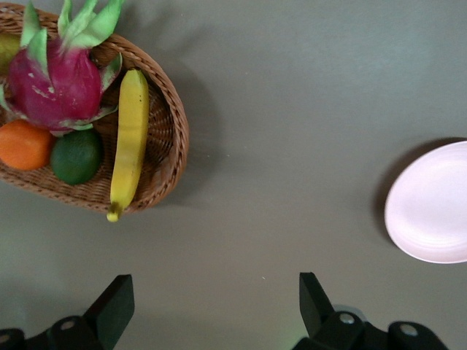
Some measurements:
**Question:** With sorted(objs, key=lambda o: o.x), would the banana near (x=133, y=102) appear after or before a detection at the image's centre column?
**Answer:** before

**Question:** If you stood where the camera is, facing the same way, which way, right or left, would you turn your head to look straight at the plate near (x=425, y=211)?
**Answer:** right

